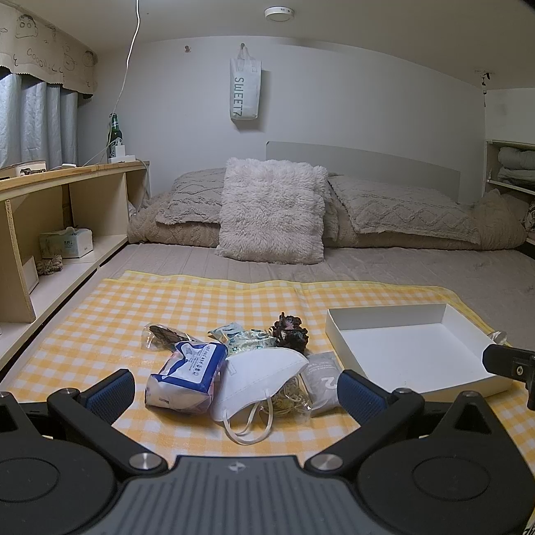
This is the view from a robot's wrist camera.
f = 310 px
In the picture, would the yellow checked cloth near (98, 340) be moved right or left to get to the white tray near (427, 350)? right
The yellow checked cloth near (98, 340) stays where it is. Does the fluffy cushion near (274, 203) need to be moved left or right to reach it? left
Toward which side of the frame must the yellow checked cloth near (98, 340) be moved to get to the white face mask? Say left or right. right
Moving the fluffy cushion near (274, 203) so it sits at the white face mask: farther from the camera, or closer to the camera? closer
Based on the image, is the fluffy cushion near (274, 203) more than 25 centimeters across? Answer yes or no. Yes.
